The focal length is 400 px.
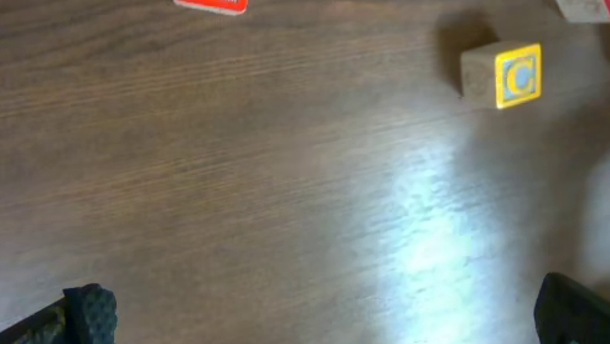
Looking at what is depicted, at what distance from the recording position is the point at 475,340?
0.326 meters

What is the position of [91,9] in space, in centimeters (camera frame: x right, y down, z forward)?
(-9.6, -7.3, 18.0)

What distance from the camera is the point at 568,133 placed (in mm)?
279

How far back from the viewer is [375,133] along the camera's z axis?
23.8 centimetres

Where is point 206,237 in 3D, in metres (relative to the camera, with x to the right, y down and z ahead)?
(-0.056, 0.037, 0.232)

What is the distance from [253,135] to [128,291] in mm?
113

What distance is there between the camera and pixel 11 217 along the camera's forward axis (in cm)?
20.1

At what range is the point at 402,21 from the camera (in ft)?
0.722

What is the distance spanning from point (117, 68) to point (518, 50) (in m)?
0.206

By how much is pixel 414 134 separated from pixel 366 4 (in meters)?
0.082

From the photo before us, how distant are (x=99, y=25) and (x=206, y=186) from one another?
93 millimetres

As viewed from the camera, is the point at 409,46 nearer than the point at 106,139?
No

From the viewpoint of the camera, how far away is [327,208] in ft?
0.810

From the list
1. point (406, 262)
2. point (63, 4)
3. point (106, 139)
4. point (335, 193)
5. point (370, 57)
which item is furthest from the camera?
point (406, 262)

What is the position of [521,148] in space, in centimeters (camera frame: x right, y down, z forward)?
(14.9, -1.6, 27.2)

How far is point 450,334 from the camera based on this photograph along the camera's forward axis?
0.316 metres

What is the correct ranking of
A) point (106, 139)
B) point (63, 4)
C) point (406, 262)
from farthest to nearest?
point (406, 262)
point (106, 139)
point (63, 4)

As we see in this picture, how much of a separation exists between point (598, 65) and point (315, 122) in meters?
0.203

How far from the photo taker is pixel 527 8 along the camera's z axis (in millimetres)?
238

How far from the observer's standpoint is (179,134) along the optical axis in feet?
0.684

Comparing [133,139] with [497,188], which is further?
[497,188]

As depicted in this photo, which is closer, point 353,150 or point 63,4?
point 63,4

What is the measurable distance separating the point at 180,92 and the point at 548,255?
0.983 feet
